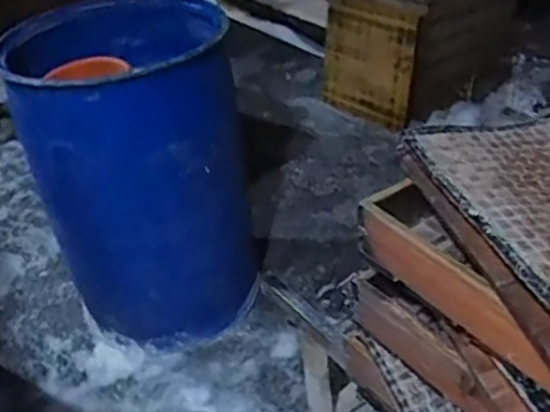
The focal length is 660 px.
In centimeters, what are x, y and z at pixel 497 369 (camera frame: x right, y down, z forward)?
(28.6, 21.1, 84.6)

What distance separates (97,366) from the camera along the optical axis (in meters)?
1.95

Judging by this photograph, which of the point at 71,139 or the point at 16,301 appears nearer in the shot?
the point at 71,139

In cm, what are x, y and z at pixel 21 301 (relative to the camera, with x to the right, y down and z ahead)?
(-82.4, 31.2, 217.2)

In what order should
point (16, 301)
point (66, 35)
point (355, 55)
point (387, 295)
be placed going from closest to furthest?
point (387, 295) < point (66, 35) < point (16, 301) < point (355, 55)

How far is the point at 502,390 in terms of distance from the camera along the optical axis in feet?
2.73

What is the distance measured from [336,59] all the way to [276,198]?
69.3 cm

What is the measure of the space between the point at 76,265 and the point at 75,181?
316mm

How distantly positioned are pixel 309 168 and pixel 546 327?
5.981 ft

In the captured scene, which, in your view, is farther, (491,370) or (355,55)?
(355,55)

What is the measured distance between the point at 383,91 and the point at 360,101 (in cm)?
15.2

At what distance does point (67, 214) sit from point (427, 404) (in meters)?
1.06

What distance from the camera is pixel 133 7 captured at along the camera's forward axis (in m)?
1.77

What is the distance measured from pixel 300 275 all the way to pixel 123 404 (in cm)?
64.6

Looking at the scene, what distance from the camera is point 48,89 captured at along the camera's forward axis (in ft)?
4.76

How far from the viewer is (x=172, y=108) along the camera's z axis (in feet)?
4.86

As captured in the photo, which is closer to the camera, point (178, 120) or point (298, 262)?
point (178, 120)

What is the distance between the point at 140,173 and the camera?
1561 mm

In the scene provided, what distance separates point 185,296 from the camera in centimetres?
186.8

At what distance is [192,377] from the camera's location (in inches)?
75.28

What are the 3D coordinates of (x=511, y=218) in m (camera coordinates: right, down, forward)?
(0.296, 0.016, 0.820)

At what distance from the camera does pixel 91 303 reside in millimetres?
1916

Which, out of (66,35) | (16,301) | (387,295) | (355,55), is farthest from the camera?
(355,55)
